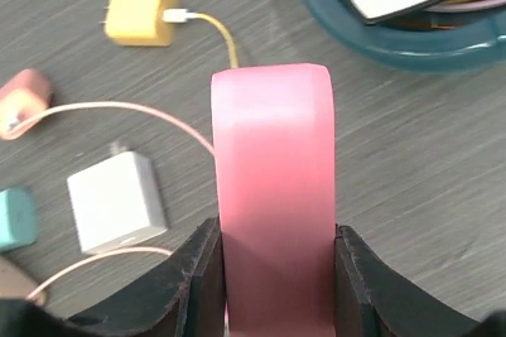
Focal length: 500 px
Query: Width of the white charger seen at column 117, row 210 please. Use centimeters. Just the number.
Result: 5.8
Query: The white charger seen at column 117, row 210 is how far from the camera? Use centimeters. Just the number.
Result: 32.9
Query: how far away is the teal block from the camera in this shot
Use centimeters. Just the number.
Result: 35.4
